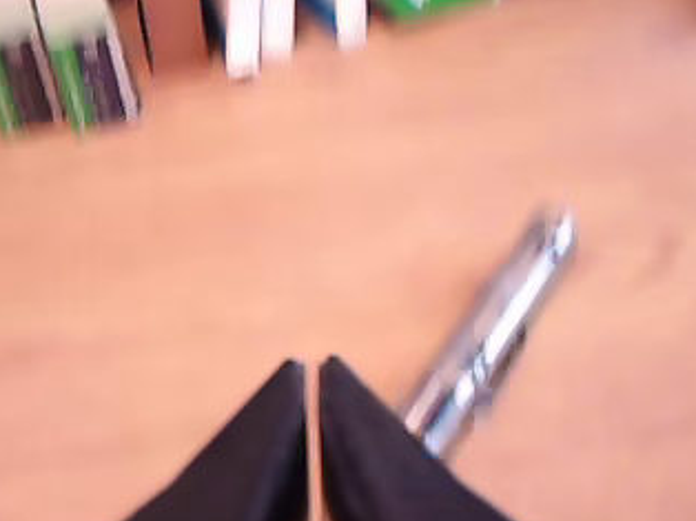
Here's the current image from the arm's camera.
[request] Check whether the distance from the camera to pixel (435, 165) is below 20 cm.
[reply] No
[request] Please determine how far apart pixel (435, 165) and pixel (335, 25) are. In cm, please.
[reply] 13.5 cm
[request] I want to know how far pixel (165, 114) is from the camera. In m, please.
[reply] 0.458 m
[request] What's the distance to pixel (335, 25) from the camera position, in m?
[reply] 0.500 m
